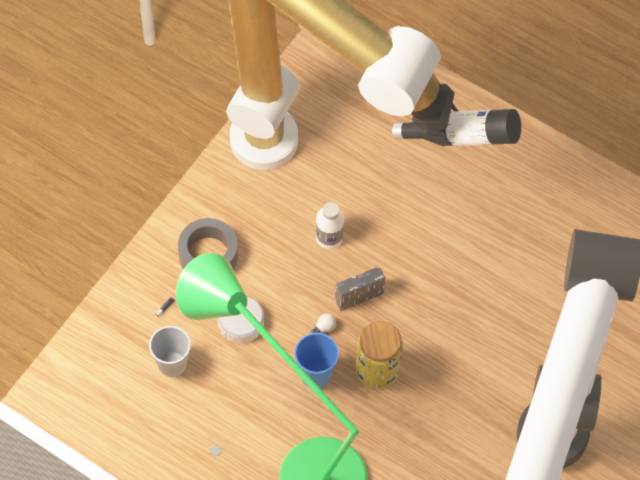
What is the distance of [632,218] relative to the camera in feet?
11.44

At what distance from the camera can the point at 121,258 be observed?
3428 millimetres

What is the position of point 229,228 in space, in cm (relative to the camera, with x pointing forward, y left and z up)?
(340.7, 16.9, 2.1)

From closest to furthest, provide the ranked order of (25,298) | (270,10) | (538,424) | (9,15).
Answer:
(538,424) < (270,10) < (25,298) < (9,15)

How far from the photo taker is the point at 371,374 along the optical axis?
3.26 metres

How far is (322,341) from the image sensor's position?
327.5 cm

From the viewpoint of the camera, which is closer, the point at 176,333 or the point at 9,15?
the point at 176,333

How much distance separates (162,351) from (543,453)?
860mm

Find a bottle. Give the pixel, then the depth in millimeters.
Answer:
(330, 226), 3372 millimeters

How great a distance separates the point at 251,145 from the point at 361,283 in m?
0.37

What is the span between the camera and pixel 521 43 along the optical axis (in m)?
4.49

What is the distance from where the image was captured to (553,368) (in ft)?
9.10

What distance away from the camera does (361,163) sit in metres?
3.53

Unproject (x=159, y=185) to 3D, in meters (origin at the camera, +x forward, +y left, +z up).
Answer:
(4.286, 0.376, 0.128)

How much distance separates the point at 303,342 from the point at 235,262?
0.24m

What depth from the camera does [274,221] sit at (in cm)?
346.9

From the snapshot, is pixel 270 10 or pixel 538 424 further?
pixel 270 10

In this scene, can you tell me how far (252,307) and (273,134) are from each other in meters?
0.32

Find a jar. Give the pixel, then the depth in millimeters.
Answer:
(379, 354), 3203 millimeters
